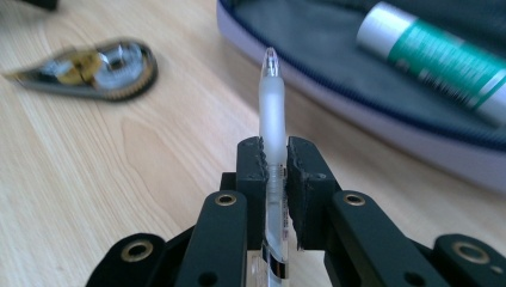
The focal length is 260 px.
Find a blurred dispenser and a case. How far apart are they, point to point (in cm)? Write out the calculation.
Blurred dispenser: pixel (96, 67), depth ≈ 17.0 cm
Case: pixel (359, 78), depth ≈ 16.2 cm
Gap across the image ≈ 17.1 cm
Depth gap = 17.0 − 16.2 = 0.8 cm
Total distance = √(gap across the image² + depth gap²) = √(17.1² + 0.8²) = 17.1 cm
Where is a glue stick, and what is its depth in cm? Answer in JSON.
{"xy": [437, 61], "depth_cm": 14.3}
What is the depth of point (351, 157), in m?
0.144
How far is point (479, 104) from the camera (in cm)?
13.6
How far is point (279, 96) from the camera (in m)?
0.110
